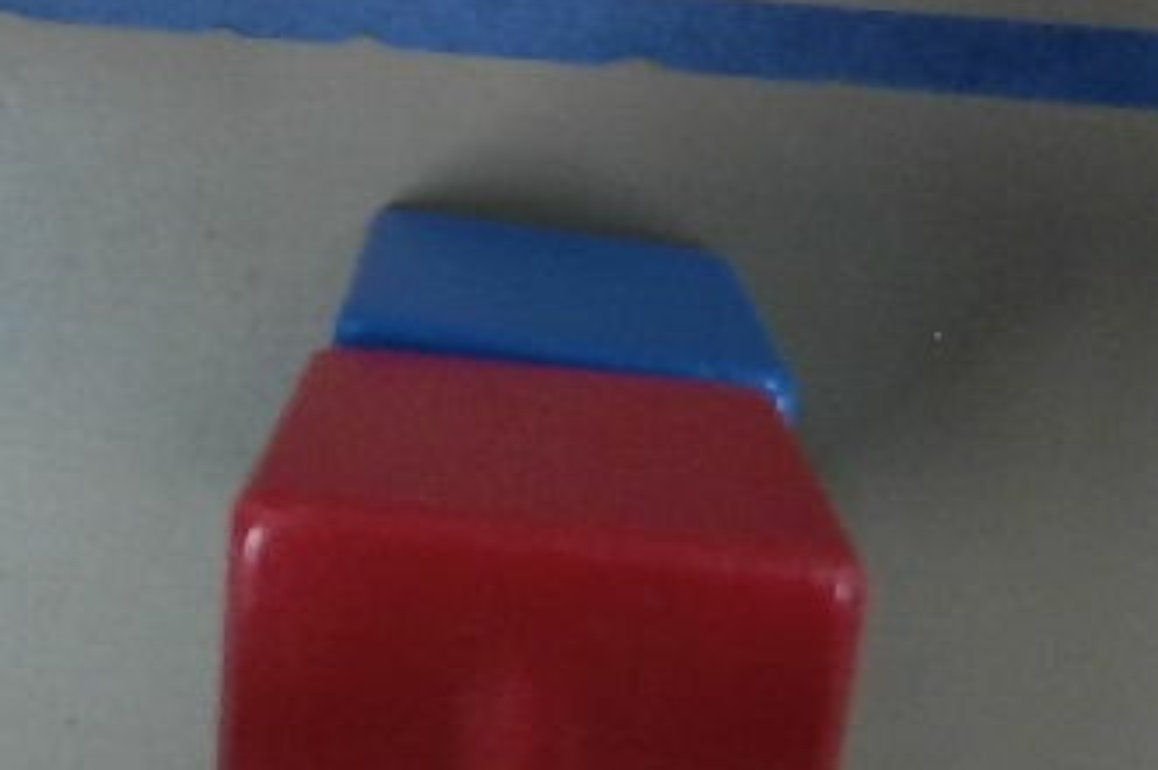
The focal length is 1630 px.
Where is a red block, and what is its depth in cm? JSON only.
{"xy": [540, 726], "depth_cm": 12.9}
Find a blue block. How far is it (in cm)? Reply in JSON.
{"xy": [561, 295], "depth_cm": 18.9}
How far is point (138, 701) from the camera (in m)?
0.24
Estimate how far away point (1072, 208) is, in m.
0.21
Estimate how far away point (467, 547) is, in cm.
12.7
